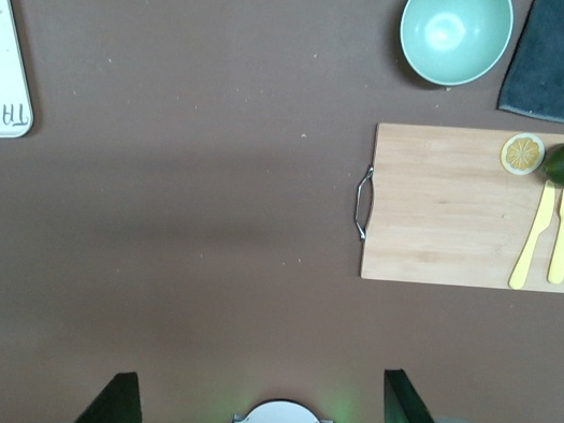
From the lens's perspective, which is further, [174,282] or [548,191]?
[174,282]

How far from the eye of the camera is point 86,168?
0.645 metres

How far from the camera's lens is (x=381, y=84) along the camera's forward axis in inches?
22.78

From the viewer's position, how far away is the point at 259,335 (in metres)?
0.702

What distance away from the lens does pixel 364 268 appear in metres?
0.642

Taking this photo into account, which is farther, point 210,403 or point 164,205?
point 210,403

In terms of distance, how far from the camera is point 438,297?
656 mm

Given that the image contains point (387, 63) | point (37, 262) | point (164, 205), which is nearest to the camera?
point (387, 63)

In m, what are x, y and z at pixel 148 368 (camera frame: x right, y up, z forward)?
(-0.239, -0.283, 0.739)

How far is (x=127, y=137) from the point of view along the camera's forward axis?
627 mm

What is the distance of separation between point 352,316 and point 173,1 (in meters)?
0.538

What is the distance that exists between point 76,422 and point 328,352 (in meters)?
0.629

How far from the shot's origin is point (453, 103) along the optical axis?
0.578 metres

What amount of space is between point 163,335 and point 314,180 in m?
0.376

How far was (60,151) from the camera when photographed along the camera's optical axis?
64.1 centimetres

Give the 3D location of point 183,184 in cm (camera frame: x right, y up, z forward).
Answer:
(-15.1, 4.1, 64.0)

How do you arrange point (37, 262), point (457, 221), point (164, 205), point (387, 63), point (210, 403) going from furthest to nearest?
point (210, 403) > point (37, 262) > point (164, 205) > point (457, 221) > point (387, 63)

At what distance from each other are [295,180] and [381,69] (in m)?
0.196

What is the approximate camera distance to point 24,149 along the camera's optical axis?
2.112ft

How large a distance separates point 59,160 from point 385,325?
57.9 cm

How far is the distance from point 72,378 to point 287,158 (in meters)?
0.570

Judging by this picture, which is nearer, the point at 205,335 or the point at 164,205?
the point at 164,205

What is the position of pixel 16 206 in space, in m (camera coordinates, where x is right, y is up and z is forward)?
(-0.425, 0.007, 0.670)
